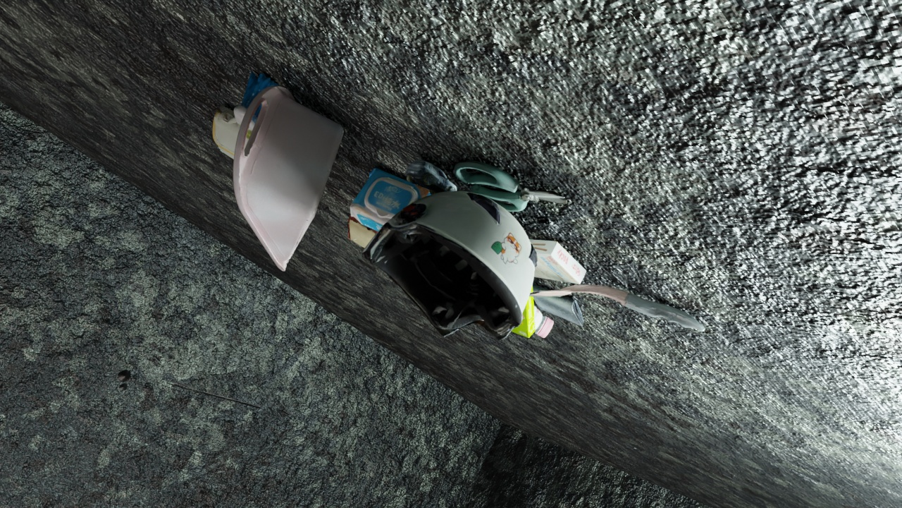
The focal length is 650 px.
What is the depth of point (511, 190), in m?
0.845
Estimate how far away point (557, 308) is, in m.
1.214
